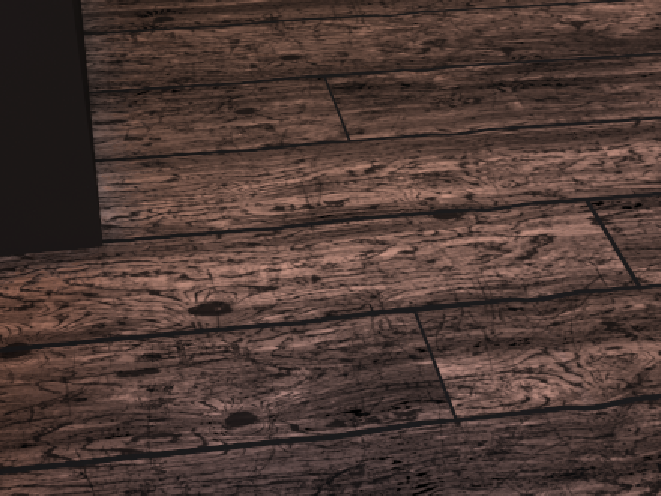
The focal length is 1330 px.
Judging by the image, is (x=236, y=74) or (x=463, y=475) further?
(x=236, y=74)

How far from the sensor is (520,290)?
1.72 m

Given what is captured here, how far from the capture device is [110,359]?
1.60m

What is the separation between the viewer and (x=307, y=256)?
1.77 metres

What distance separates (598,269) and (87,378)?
0.68 metres

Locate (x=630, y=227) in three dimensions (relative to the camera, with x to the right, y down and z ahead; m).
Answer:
(0.41, -0.03, 1.84)

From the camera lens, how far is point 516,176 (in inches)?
76.3

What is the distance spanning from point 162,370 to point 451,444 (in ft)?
1.16

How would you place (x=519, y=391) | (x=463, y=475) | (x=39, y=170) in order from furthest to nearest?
(x=39, y=170)
(x=519, y=391)
(x=463, y=475)

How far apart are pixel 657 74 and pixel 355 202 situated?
0.64 meters

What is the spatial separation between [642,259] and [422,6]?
80 cm

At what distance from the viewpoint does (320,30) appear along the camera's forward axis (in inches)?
90.8

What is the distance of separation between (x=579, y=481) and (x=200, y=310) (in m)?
0.52

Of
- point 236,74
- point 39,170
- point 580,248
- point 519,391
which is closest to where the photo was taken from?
point 519,391

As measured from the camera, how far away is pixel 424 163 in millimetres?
1964

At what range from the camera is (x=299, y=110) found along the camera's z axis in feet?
6.83

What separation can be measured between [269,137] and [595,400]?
27.6 inches

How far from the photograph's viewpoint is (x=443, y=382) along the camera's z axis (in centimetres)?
158

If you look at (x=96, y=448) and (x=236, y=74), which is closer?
(x=96, y=448)

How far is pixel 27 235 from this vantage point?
1744mm

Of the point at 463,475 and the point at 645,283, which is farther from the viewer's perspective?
the point at 645,283

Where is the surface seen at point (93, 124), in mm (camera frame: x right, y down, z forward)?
(-362, -190, 2037)

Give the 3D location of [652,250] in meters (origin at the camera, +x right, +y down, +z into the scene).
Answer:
(0.44, 0.00, 1.80)
